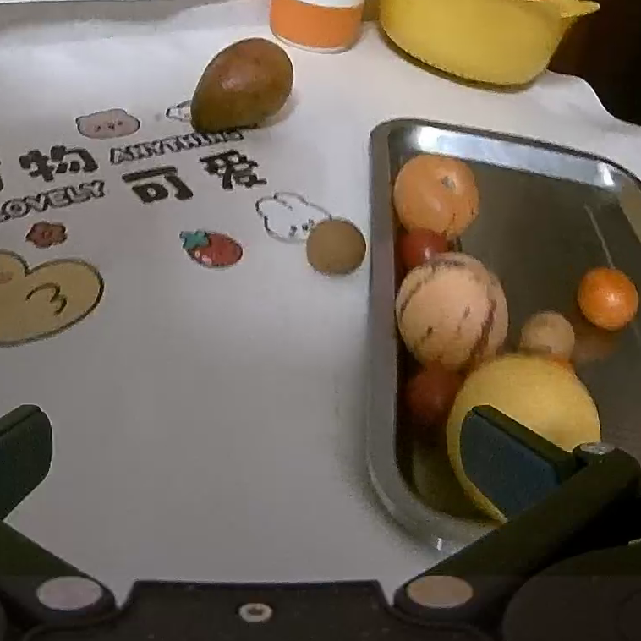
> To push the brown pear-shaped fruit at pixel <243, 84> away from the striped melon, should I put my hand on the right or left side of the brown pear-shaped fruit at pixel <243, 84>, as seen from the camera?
right
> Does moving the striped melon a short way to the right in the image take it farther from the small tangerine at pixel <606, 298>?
no
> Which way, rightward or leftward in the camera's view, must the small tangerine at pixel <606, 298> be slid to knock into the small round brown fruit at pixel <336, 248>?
leftward
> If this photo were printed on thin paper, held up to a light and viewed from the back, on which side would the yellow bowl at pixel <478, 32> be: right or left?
left
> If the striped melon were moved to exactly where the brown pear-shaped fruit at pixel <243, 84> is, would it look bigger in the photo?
no
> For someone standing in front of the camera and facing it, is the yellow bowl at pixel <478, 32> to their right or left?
left
